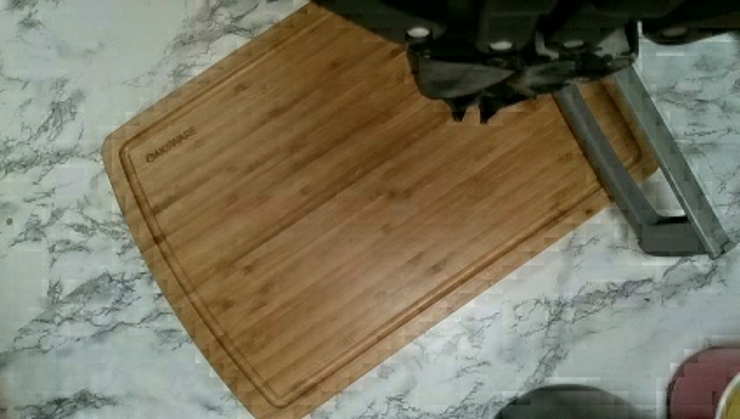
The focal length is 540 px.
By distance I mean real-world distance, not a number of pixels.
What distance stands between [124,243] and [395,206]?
0.234 m

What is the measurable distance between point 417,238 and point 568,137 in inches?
5.99

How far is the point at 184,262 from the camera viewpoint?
1.504 ft

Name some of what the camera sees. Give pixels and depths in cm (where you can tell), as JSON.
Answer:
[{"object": "handle", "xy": [662, 175]}, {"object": "board", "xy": [349, 227], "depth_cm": 45.5}]

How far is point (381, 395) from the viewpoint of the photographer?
45.2cm

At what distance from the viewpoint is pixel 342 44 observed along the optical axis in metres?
0.471

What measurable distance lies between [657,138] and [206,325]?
381 mm

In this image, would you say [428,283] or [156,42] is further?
[156,42]

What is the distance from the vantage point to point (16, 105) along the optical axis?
0.482 metres

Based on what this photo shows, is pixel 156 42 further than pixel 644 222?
Yes

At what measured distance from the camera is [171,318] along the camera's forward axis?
17.93 inches

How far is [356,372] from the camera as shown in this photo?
446 mm

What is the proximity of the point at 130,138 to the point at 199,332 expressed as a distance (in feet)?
0.588

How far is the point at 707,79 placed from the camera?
18.62 inches

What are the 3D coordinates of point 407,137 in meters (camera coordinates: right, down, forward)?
(0.025, -0.058, 0.461)

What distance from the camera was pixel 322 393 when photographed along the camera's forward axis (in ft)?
1.463

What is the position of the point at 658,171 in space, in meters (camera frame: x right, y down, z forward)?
(0.240, -0.028, 0.462)
